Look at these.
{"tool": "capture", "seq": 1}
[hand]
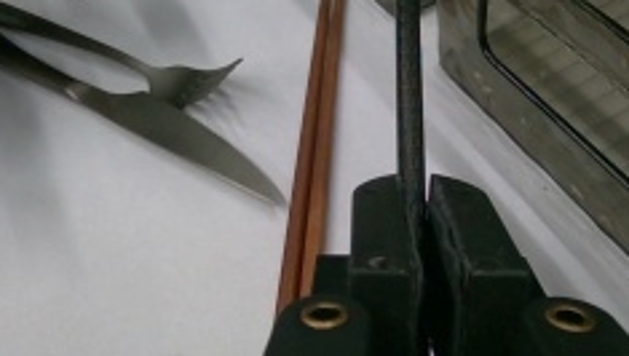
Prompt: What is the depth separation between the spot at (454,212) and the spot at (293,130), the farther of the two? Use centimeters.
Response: By about 16.2 cm.

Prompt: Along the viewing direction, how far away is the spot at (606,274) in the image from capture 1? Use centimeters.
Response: Maybe 18.3 cm.

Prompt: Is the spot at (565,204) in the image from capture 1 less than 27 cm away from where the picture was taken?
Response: Yes

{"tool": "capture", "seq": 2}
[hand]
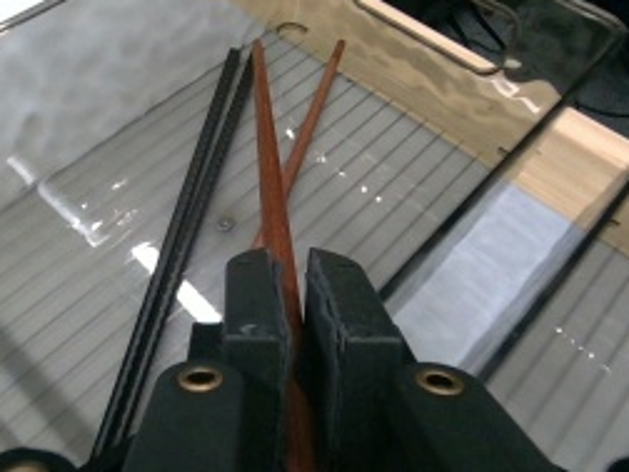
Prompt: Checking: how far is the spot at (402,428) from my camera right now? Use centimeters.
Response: About 6.6 cm from the camera.

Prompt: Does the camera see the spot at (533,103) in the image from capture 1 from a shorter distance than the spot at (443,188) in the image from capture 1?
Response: No

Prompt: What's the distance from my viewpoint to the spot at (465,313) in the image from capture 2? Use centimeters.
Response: Its depth is about 22.3 cm.

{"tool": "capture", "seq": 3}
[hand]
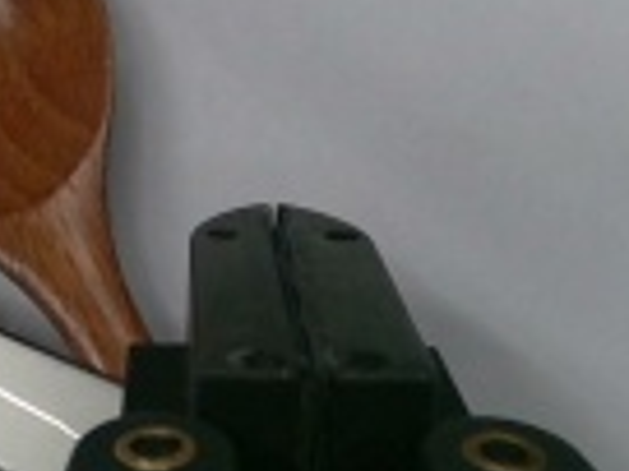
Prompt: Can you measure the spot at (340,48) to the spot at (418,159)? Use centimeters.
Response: They're about 1.9 cm apart.

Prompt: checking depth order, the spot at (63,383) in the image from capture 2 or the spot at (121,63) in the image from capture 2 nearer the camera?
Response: Going with the spot at (63,383) in the image from capture 2.

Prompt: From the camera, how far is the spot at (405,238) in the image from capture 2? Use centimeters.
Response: The camera is 24.0 cm from the spot at (405,238) in the image from capture 2.

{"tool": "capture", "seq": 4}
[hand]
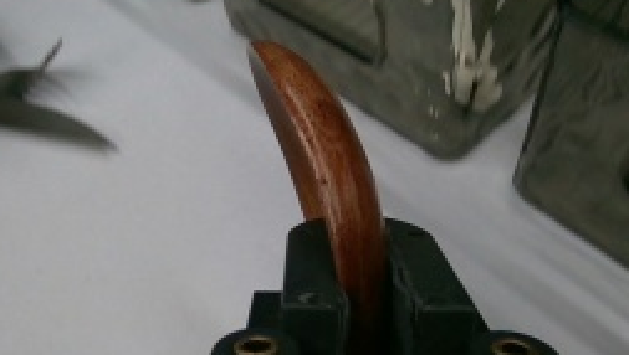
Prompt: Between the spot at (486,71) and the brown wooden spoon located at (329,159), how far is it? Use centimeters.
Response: approx 11.7 cm

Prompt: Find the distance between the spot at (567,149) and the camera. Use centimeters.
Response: I'd estimate 16.6 cm.

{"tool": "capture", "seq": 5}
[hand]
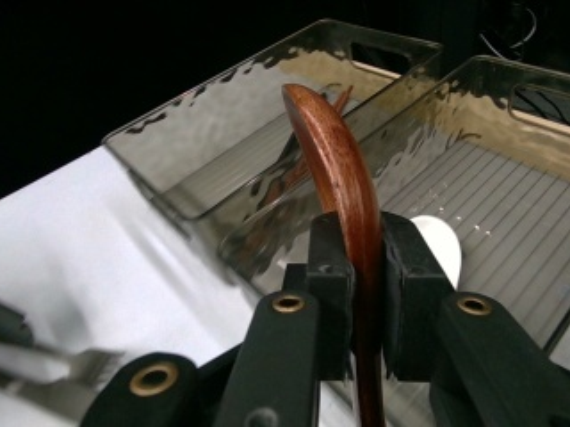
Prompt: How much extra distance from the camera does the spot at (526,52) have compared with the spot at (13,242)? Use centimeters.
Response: Around 93.3 cm deeper.

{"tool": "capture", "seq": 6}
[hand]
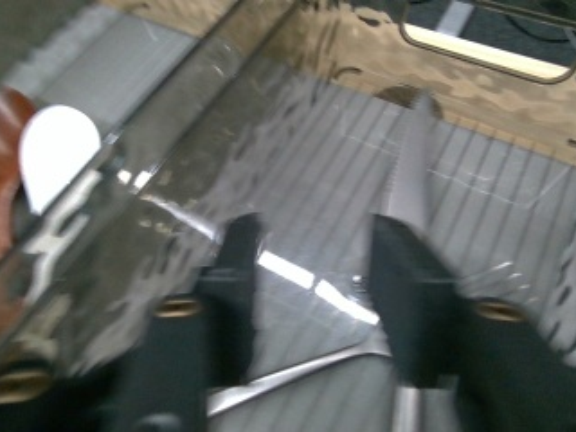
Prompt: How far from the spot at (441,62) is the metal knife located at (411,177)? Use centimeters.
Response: Roughly 6.6 cm in a straight line.

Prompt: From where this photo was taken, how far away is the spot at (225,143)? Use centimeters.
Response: Around 16.7 cm.

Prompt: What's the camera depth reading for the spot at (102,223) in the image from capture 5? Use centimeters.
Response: Approximately 38.0 cm.

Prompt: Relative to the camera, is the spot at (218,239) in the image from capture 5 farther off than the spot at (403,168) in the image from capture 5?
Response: No

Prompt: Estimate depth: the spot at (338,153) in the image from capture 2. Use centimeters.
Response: The spot at (338,153) in the image from capture 2 sits about 26.0 cm away.

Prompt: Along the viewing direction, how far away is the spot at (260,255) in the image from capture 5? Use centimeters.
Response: I'd say 24.4 cm.

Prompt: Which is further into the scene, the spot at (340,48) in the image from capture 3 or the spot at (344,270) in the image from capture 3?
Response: The spot at (340,48) in the image from capture 3 is farther.

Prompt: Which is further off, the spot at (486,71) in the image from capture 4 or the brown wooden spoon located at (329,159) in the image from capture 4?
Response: The spot at (486,71) in the image from capture 4, it's more distant.

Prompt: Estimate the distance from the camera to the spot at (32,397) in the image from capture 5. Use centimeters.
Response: Around 26.7 cm.

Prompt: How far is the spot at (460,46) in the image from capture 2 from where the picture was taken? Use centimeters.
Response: Roughly 27.3 cm.

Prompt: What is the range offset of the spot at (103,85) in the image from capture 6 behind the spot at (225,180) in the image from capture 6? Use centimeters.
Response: About 7.3 cm.

